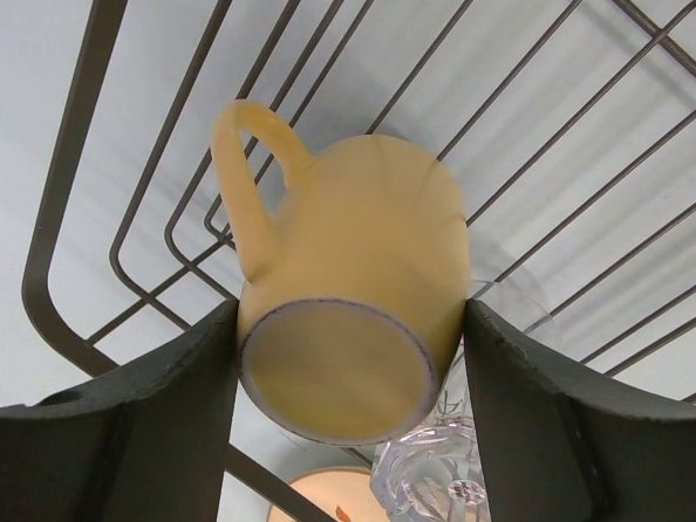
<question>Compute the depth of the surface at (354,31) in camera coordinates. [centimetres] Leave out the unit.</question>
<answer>19.6</answer>
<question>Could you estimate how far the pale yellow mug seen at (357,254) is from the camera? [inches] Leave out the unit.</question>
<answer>4.8</answer>
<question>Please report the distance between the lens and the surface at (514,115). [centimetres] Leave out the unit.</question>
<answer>19.6</answer>
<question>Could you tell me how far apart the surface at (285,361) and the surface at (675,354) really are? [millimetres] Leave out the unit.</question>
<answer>214</answer>
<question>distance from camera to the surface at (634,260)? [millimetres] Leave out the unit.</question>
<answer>211</answer>
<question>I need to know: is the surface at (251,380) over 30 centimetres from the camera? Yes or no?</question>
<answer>no</answer>
